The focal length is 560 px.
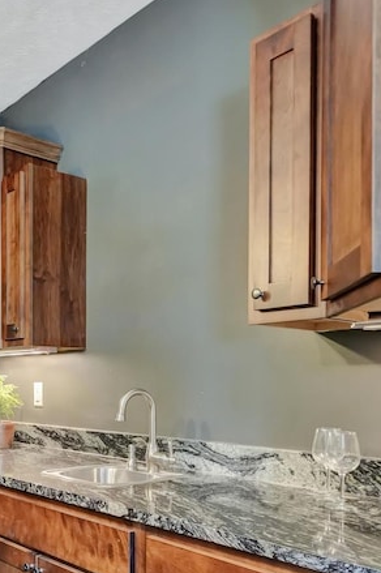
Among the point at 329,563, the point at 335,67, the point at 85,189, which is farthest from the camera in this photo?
the point at 85,189

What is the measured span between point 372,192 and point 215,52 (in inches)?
52.6

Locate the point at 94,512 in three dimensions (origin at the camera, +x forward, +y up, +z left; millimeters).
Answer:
(1441, -619, 260)

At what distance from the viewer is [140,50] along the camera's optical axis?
2654 millimetres

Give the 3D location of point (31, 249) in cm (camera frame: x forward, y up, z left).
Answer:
(256, 15, 72)

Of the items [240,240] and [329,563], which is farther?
[240,240]

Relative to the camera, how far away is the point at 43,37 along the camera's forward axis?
2.80 meters

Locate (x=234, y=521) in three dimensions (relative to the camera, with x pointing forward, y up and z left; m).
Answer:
(1.25, -0.54, -0.10)

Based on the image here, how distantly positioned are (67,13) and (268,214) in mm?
1524

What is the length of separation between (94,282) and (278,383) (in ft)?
3.64

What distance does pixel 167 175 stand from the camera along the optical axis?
7.96 feet

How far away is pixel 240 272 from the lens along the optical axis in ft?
6.85

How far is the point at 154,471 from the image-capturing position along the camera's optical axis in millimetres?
2035

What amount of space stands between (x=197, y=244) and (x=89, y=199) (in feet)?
2.47

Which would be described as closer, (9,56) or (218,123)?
(218,123)

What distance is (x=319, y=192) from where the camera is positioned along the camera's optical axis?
160 centimetres

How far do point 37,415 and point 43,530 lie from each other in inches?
51.7

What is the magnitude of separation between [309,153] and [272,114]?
0.64ft

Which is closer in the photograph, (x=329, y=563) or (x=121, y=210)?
(x=329, y=563)

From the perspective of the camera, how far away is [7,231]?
267 centimetres

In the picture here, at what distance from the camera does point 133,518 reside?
133 cm

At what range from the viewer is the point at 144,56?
8.63 feet

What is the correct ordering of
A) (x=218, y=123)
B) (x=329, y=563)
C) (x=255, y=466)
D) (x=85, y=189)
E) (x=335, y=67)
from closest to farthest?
1. (x=329, y=563)
2. (x=335, y=67)
3. (x=255, y=466)
4. (x=218, y=123)
5. (x=85, y=189)
